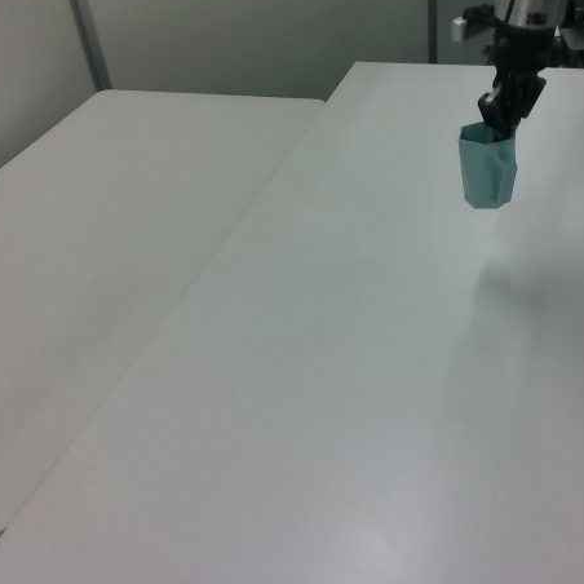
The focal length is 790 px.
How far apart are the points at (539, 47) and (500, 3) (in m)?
0.07
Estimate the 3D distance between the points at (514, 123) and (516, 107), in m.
0.04
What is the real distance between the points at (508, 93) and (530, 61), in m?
0.05
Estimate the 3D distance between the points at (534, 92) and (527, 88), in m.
0.04
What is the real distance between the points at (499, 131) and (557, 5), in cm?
19.1
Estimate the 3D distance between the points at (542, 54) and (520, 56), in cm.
2.9
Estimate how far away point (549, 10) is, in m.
0.96
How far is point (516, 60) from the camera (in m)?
1.01
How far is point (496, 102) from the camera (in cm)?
102.9
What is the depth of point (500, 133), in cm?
109.6
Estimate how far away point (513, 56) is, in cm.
100.7
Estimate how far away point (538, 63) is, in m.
1.01
